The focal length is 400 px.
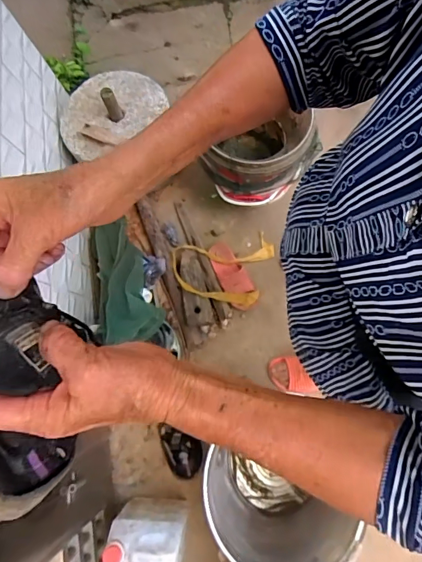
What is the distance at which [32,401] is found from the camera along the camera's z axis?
0.899 ft

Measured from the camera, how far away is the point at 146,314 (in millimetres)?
1000

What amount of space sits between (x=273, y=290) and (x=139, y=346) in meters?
0.93

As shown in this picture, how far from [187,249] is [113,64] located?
33.28 inches

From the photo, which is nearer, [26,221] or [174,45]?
[26,221]

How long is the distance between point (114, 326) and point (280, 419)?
2.612 feet

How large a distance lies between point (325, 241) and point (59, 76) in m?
1.22

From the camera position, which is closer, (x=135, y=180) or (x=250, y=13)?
(x=135, y=180)

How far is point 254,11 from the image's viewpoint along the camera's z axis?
146.3cm

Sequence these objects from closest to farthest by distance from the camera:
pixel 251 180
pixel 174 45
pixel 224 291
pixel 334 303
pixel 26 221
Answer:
pixel 26 221
pixel 334 303
pixel 251 180
pixel 224 291
pixel 174 45

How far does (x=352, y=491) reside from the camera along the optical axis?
0.925ft

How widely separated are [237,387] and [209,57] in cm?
147.2

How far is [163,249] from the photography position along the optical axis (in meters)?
1.23

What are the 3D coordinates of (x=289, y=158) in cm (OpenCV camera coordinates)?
(19.4, -30.3, 93.2)

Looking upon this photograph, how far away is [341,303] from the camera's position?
1.190ft

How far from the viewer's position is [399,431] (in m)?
0.29

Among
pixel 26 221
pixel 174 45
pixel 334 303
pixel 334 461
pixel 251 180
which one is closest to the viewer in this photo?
pixel 26 221

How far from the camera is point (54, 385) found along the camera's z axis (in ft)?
0.92

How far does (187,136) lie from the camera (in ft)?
0.95

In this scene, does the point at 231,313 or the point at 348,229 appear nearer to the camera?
the point at 348,229

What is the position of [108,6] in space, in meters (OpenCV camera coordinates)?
(-0.419, -1.120, 1.490)

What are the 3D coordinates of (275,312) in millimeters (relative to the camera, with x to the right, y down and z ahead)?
(196, 79, 1203)

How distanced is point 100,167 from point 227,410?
18.5cm
